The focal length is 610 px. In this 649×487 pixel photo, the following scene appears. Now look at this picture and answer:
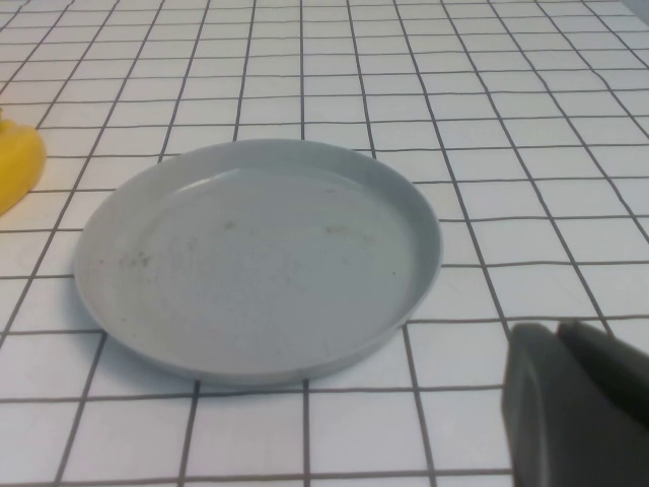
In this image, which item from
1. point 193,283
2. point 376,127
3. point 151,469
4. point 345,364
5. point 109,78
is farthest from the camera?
point 109,78

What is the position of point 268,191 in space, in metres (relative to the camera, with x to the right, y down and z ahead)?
(-0.034, -0.041, 0.389)

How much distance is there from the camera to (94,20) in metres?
0.612

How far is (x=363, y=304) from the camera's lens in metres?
0.314

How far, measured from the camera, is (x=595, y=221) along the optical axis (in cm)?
37.0

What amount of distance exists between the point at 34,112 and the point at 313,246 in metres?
0.270

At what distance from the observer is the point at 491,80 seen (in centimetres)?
51.0

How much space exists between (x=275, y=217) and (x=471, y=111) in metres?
0.196

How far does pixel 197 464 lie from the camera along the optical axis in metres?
0.252

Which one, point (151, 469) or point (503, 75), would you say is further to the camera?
point (503, 75)

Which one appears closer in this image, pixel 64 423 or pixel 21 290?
pixel 64 423

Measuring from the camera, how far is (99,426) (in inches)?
10.46

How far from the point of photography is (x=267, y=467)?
250 mm

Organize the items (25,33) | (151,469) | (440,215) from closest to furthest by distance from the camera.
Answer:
(151,469)
(440,215)
(25,33)

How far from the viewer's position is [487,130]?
451 mm

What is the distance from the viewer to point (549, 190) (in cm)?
39.4

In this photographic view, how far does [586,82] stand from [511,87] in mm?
63

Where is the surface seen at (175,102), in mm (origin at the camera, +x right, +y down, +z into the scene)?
(-114, -120, 483)

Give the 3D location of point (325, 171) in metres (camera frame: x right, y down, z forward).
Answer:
(0.002, -0.055, 0.399)

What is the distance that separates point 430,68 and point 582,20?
192 mm

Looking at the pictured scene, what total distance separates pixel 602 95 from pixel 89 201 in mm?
391

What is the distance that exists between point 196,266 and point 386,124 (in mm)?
197

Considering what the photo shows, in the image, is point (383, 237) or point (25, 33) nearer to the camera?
point (383, 237)
